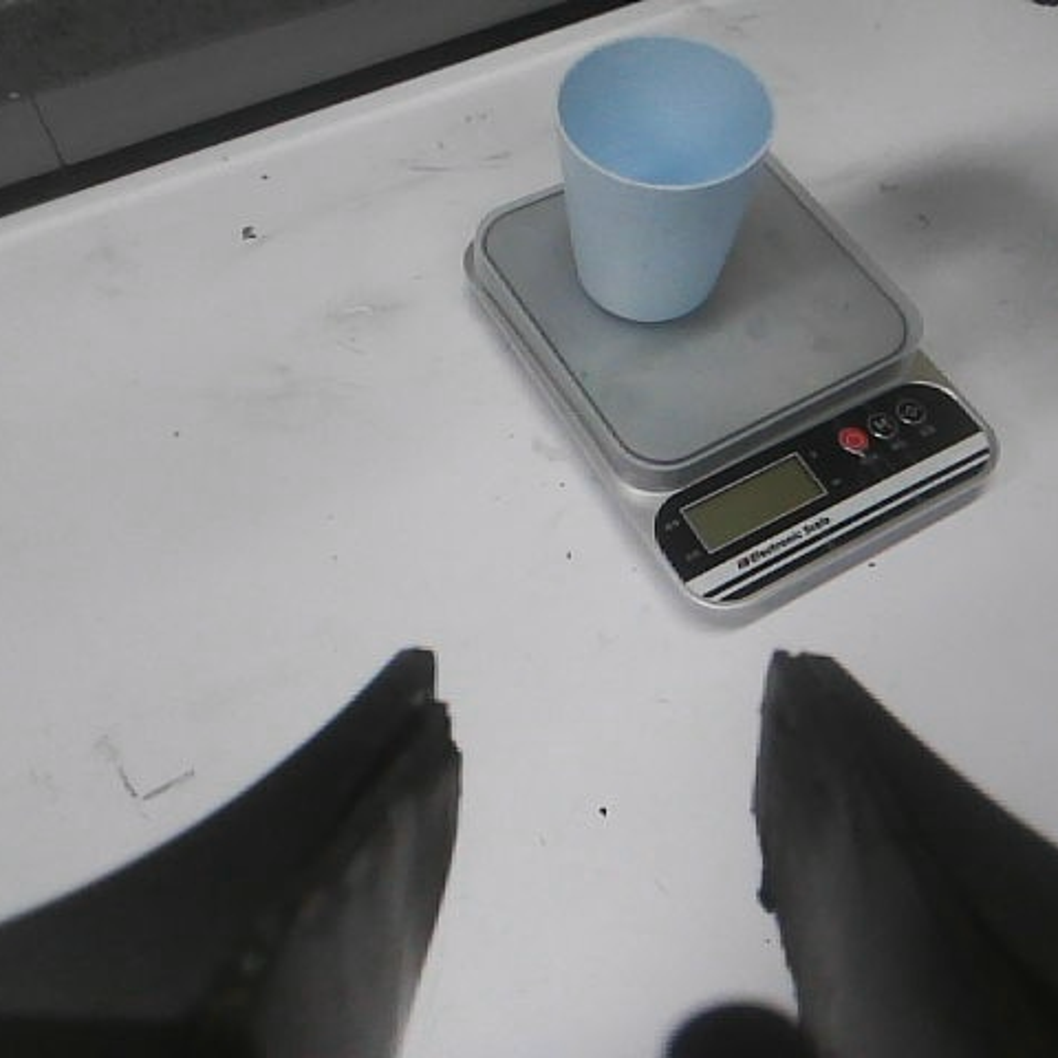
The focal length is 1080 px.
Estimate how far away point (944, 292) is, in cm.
49.3
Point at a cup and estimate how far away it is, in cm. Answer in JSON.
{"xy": [666, 120], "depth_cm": 40.6}
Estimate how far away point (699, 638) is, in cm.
39.6
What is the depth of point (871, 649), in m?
0.398
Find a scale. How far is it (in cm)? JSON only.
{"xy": [774, 430], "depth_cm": 41.2}
